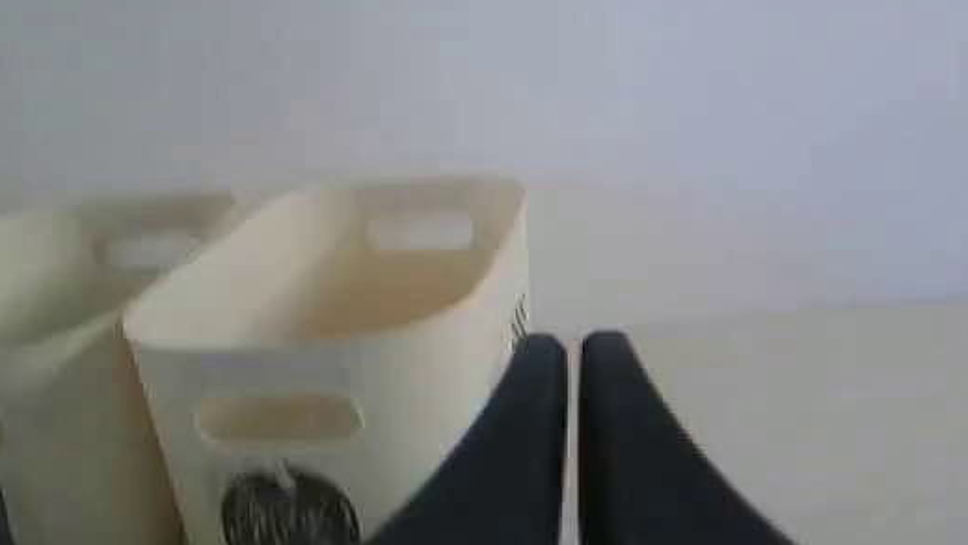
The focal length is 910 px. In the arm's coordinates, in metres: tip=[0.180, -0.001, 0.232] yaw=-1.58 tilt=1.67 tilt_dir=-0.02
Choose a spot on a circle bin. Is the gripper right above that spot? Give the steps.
Circle bin: at (336, 358)
Going straight down, the gripper lands: below the image
Error right in the image ≈ -0.119 m
Error up in the image ≈ 0.264 m
Image right, in the arm's axes = (cos(yaw), sin(yaw)) = (cos(-1.58), sin(-1.58)) = (-0.009, -1.000)
Image up, in the arm's axes = (-sin(yaw), cos(yaw)) = (1.000, -0.009)
Move = error right × image right + error up × image up = -0.119 × (-0.009, -1.000) + 0.264 × (1.000, -0.009) = (0.265, 0.117) m
Target = tip + move = (0.180, -0.001) + (0.265, 0.117) = (0.445, 0.116) m
Length of the move = √(0.265² + 0.117²) = 0.290 m
Lined up (within 0.02 m)? 0.290 ≥ 0.02, so no
